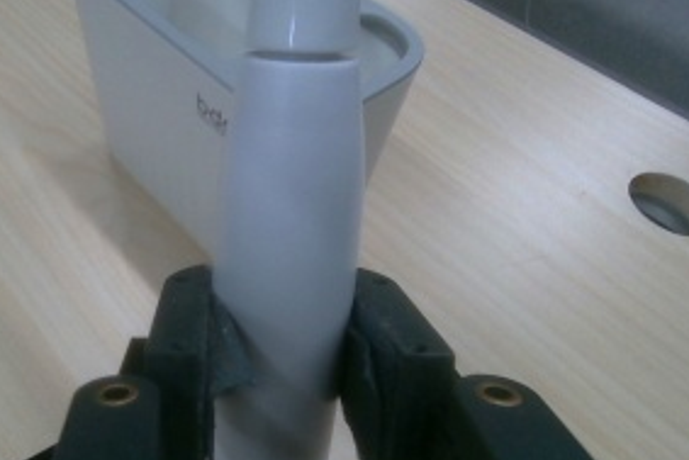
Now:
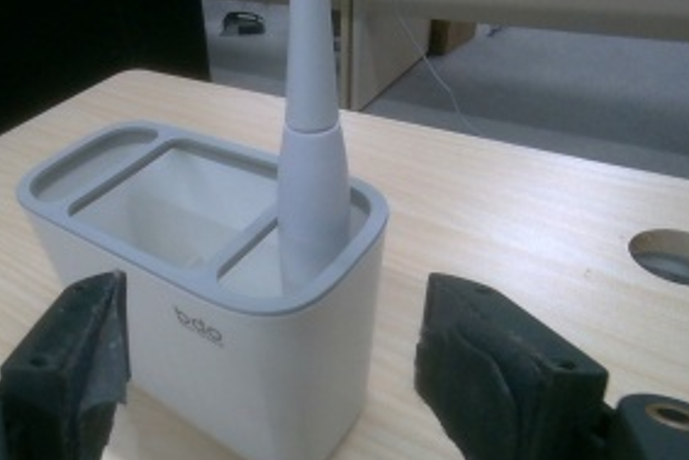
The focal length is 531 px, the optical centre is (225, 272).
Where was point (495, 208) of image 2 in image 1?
[523, 112]
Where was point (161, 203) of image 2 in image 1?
[203, 3]
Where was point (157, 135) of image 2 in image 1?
out of view
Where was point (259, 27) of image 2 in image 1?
out of view
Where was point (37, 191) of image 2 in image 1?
out of view
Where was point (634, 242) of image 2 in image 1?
[636, 180]
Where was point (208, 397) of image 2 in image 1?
[202, 198]
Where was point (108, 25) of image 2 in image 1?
out of view
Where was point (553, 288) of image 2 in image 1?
[545, 199]
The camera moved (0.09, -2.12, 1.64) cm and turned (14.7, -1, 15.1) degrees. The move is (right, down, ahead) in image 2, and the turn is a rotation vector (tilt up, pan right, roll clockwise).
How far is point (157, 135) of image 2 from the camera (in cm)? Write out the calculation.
Match in image 1: out of view, so can't triangulate
Depth ≈ 24.7 cm
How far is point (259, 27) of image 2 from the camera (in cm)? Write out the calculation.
Match in image 1: out of view, so can't triangulate
Depth ≈ 251.8 cm
